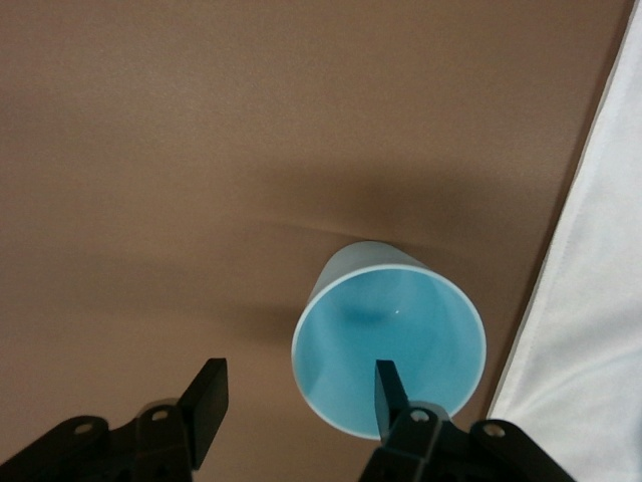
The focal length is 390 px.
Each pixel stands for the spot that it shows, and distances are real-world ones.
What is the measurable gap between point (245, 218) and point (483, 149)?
0.452 feet

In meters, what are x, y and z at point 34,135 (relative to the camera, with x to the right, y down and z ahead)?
(-0.157, -0.060, 0.209)

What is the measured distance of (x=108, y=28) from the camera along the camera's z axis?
19.7 centimetres

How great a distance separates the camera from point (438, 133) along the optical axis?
21.1 cm

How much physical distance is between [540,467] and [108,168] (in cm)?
23.0

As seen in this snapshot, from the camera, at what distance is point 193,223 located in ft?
0.73

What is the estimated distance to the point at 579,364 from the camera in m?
0.24

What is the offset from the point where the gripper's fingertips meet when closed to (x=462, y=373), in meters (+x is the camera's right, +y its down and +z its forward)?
(0.069, -0.008, 0.000)

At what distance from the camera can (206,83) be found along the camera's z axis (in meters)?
0.20

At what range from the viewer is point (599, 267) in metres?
0.23

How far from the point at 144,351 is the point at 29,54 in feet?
0.57

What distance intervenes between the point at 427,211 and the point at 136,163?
0.16 meters

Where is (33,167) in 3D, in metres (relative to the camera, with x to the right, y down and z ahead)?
(-0.161, -0.043, 0.213)

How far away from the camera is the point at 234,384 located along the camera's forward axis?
0.806ft

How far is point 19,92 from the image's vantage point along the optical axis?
204 millimetres

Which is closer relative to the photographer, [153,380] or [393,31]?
[393,31]

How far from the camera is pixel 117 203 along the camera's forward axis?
0.716 feet

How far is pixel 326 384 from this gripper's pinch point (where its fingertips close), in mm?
13

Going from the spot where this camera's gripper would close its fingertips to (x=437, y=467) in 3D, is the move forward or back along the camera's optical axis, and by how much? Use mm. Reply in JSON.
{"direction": "back", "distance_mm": 63}

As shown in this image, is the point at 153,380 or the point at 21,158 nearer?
the point at 21,158

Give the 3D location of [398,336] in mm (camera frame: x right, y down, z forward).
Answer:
(42, 51, 218)

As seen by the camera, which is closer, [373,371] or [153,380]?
[373,371]

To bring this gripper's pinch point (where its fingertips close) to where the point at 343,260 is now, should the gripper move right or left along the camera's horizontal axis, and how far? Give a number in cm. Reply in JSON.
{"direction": "right", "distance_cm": 1.9}

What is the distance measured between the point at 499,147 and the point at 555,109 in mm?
35

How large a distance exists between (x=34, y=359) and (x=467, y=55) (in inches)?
12.20
